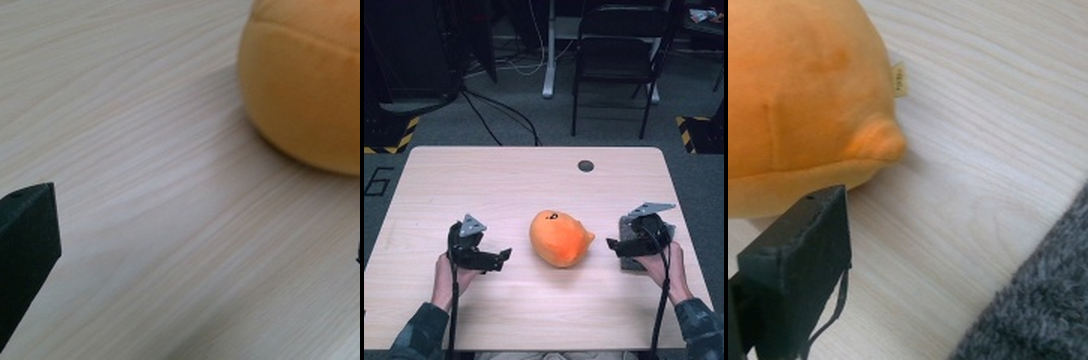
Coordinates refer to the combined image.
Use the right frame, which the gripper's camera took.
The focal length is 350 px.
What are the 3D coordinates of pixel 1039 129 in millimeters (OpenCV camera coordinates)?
(81, -31, 209)

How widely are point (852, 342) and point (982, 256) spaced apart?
0.08m

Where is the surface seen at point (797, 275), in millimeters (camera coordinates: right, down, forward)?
(-21, 19, 70)

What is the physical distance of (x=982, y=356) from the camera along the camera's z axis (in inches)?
5.89

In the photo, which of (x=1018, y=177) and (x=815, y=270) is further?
(x=1018, y=177)

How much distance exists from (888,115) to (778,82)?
48 mm

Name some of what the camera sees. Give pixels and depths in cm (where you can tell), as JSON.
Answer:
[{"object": "orange plush toy", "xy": [738, 94], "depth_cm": 12.9}, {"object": "grey fuzzy cloth", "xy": [1059, 311], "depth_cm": 14.4}, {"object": "small tag", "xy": [900, 77]}]

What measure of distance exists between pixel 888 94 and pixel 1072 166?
0.376ft

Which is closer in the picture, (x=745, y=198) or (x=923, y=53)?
(x=745, y=198)

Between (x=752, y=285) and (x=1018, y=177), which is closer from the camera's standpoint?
(x=752, y=285)

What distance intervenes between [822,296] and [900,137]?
89 mm

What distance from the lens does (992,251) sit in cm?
17.9

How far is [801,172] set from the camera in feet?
0.48

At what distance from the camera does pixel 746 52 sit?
13.0 cm

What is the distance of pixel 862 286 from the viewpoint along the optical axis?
18.1 centimetres

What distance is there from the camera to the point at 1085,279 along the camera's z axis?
0.15 m

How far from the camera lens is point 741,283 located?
0.220 feet

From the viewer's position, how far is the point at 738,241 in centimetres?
20.2
